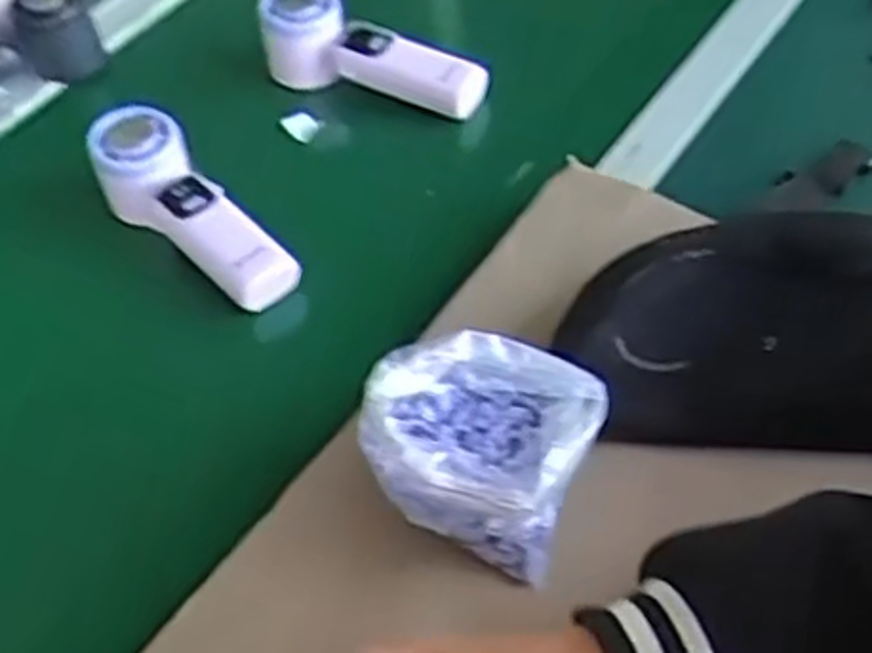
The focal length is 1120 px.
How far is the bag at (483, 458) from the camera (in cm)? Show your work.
Endpoints: (364, 386), (578, 470)
Actual size ≈ 11.2 cm
Size in the image = √((578 − 364)² + (470 − 386)²) = 230 px
Distance = focal length × actual size / size in the image = 1120 × 11.2 / 230 = 54.5 cm
